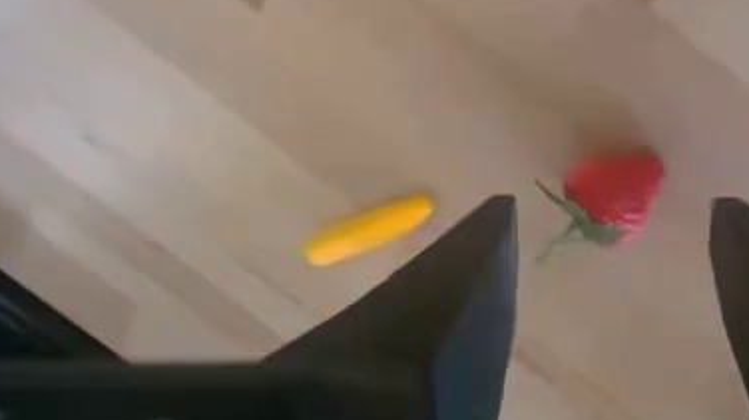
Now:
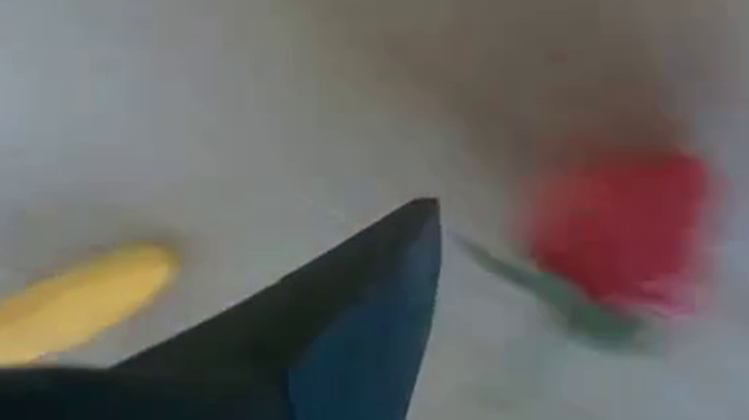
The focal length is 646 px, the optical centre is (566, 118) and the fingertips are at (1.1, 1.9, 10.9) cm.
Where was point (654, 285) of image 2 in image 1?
[629, 216]
